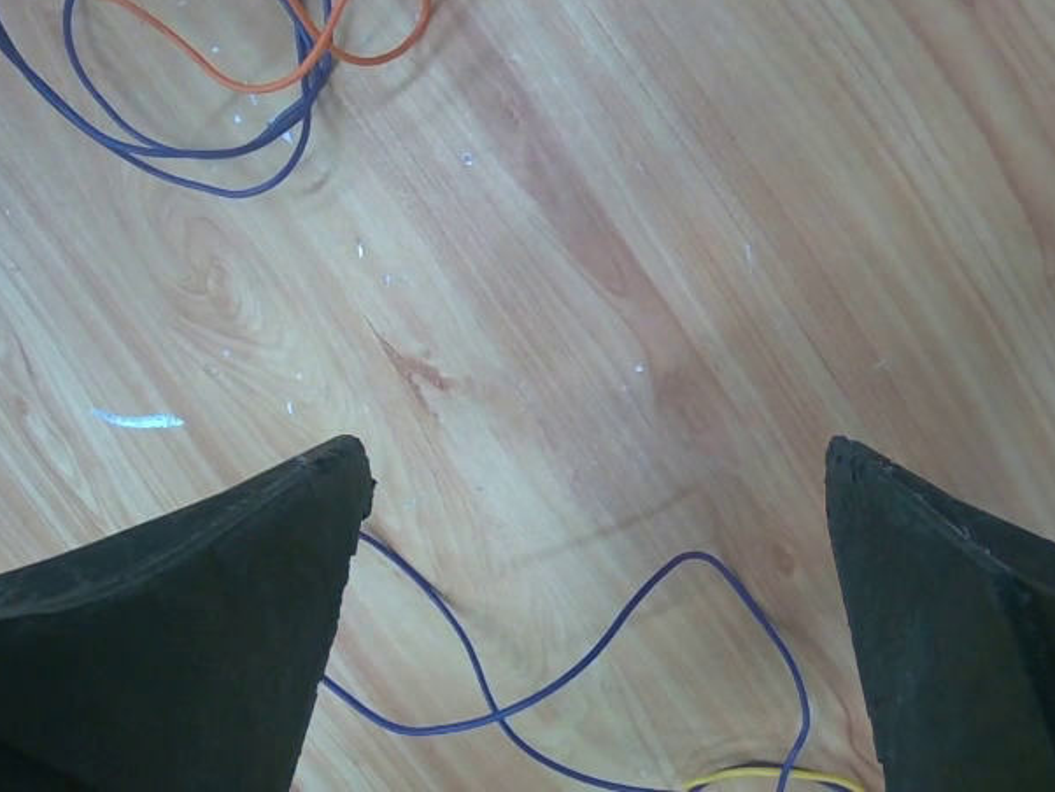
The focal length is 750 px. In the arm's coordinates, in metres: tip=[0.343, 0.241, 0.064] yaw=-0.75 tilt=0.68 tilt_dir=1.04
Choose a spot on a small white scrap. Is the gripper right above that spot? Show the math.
Small white scrap: at (132, 423)
Spot straight below the gripper: (631, 394)
Offset right in the picture ≈ -0.161 m
Offset up in the picture ≈ -0.018 m
Picture right, in the arm's axes = (cos(yaw), sin(yaw)) = (cos(-0.75), sin(-0.75)) = (0.732, -0.682)
Picture up, in the arm's axes = (-sin(yaw), cos(yaw)) = (0.682, 0.732)
Move = offset right × picture right + offset up × picture up = -0.161 × (0.732, -0.682) + (-0.018) × (0.682, 0.732) = (-0.130, 0.097) m
Target = tip + move = (0.343, 0.241) + (-0.130, 0.097) = (0.213, 0.338) m
Length of the move = √((-0.130)² + 0.097²) = 0.162 m
Lined up (within 0.02 m)? 0.162 ≥ 0.02, so no
